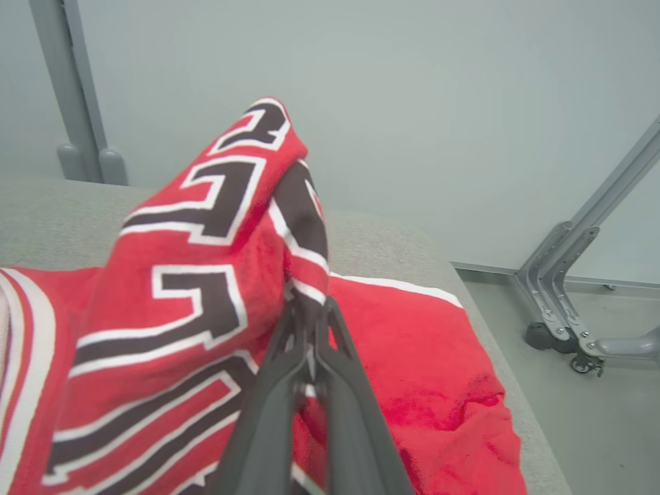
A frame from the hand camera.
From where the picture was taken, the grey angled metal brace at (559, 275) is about 874 mm away.
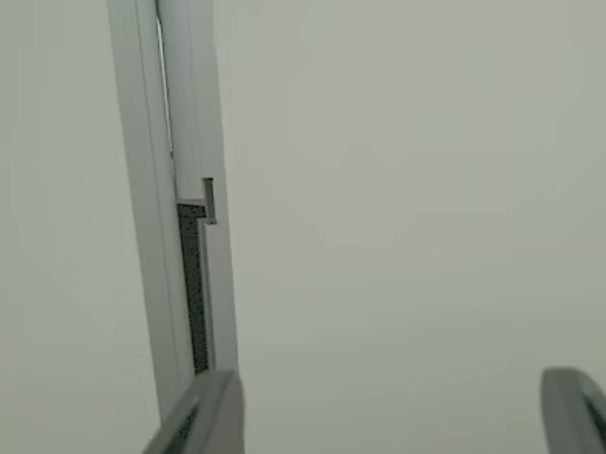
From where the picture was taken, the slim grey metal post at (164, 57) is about 576 mm away.
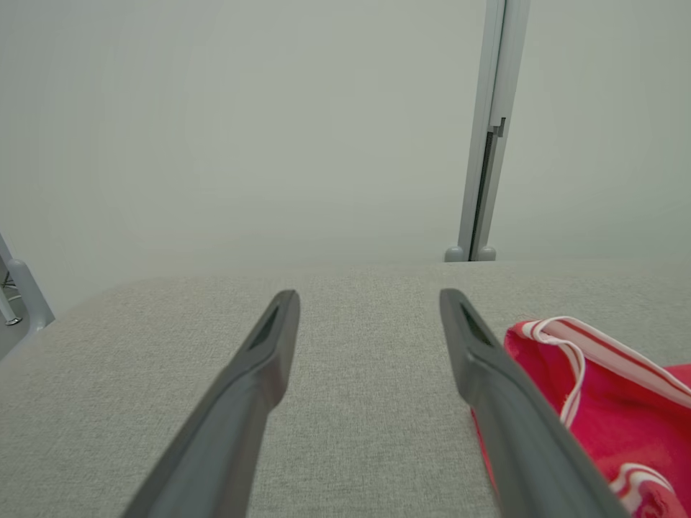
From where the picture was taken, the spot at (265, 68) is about 630 mm away.
